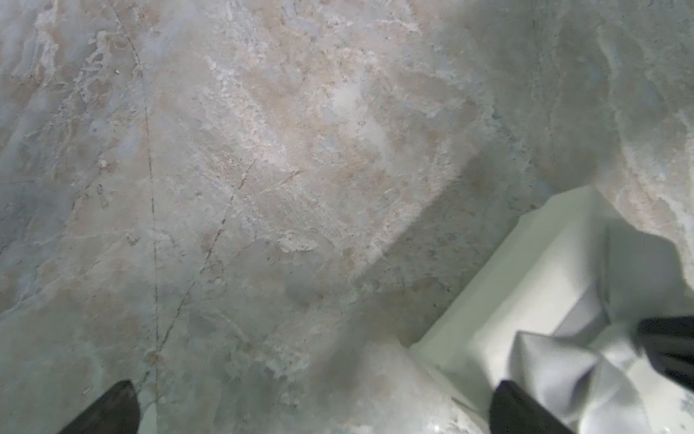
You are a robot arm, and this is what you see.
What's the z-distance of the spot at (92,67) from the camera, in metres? 0.148
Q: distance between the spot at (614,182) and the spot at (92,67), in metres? 0.236
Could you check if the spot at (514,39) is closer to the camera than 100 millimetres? no
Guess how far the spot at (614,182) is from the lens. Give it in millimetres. 169
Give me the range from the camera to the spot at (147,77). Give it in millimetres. 151
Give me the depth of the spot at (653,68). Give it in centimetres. 18.3
